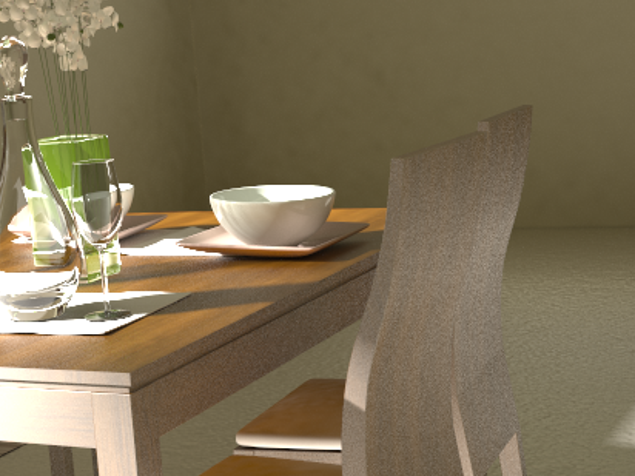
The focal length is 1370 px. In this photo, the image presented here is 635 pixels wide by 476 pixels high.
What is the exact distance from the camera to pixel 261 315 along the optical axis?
2.02 metres

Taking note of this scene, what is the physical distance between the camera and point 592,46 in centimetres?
742

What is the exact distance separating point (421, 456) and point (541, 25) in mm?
5733

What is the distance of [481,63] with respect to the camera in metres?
7.67

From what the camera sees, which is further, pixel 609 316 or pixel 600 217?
pixel 600 217

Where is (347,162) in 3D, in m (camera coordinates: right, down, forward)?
(0.17, -0.45, 8.09)

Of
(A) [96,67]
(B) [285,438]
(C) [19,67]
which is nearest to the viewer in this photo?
(C) [19,67]

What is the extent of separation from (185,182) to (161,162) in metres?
0.31

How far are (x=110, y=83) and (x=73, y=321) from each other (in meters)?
5.62

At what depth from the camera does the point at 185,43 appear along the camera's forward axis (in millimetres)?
8275

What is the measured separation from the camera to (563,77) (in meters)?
7.51

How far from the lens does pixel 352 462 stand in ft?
6.18

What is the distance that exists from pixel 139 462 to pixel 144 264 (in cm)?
84

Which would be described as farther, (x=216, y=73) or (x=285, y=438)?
(x=216, y=73)

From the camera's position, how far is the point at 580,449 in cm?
382

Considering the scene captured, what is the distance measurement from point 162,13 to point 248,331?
6250 millimetres

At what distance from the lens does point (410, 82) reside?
7854 millimetres

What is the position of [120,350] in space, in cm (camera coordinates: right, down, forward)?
(-26, 15, 181)

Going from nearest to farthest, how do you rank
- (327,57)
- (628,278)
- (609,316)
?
1. (609,316)
2. (628,278)
3. (327,57)

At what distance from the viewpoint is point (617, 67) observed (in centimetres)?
738

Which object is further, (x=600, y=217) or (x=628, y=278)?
(x=600, y=217)

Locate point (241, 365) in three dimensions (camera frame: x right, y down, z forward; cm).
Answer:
(-11, 18, 197)

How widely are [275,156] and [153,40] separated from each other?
1.03 m
